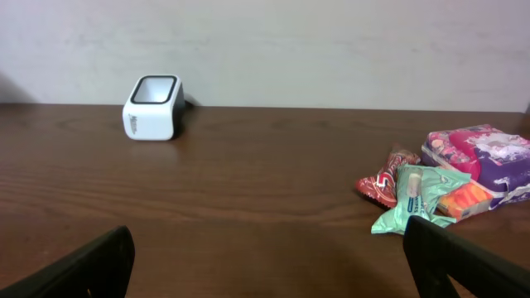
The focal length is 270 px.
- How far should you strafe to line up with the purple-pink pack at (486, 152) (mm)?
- Probably 287 millimeters to the right.
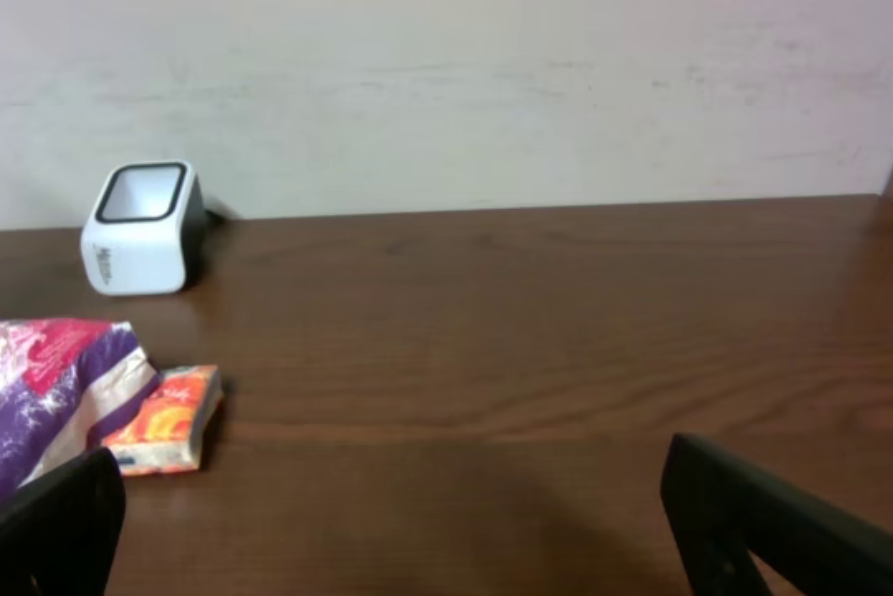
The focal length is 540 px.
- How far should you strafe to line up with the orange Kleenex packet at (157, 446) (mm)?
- Probably 122 millimeters to the left.
